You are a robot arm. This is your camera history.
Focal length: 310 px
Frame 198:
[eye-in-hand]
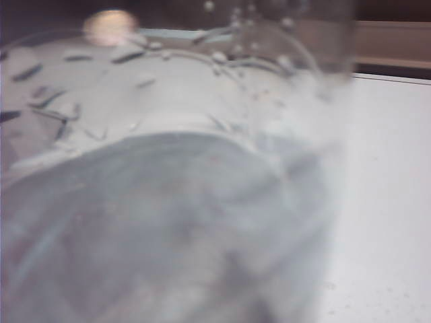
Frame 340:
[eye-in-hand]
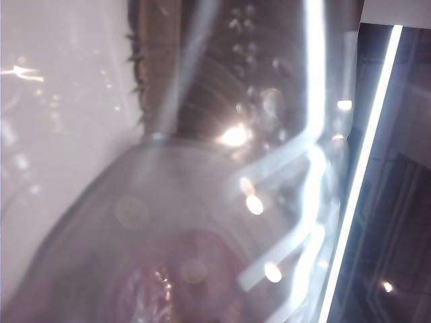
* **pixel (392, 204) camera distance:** 157 inches
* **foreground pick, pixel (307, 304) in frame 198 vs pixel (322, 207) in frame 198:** pixel (307, 304) in frame 198
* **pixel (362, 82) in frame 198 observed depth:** 17 inches
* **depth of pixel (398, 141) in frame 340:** 150 inches
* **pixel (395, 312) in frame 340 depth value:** 151 inches
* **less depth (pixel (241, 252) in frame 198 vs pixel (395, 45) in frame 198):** pixel (241, 252) in frame 198
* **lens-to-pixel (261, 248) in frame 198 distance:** 8 inches
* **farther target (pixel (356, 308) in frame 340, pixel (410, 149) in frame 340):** pixel (356, 308) in frame 340
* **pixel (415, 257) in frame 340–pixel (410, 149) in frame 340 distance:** 51 inches
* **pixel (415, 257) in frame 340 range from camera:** 142 inches
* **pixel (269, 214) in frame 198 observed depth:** 9 inches
